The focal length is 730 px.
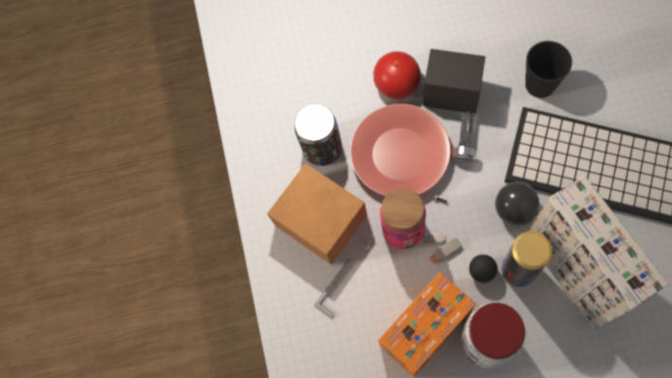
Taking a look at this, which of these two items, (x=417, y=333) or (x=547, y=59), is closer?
(x=417, y=333)

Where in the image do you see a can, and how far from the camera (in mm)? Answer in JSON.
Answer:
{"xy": [526, 259], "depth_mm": 968}

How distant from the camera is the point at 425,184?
113.5cm

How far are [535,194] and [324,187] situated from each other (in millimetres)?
314

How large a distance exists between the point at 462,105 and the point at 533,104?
4.75 inches

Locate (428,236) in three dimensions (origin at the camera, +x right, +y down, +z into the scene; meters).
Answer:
(0.143, 0.073, 1.121)

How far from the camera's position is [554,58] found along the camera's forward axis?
1148 millimetres

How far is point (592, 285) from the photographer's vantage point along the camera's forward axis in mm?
954

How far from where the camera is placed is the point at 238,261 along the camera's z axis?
80.01 inches

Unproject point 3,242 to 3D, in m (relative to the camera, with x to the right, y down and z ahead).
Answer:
(-0.939, 0.152, 2.116)

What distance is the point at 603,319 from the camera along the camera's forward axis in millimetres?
986

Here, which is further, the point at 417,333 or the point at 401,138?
the point at 401,138

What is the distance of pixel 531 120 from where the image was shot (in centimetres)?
115.1

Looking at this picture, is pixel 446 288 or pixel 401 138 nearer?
pixel 446 288

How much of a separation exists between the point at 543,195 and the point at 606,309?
23.3cm

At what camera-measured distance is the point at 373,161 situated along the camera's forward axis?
1.17 metres

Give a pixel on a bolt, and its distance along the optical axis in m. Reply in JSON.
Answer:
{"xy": [465, 140], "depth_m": 1.141}

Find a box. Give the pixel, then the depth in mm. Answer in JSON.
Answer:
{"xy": [426, 324], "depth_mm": 1009}

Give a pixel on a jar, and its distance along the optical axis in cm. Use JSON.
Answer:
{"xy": [318, 135], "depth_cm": 107.9}

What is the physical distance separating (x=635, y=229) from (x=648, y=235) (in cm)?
2.1

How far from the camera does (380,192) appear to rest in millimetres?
1134
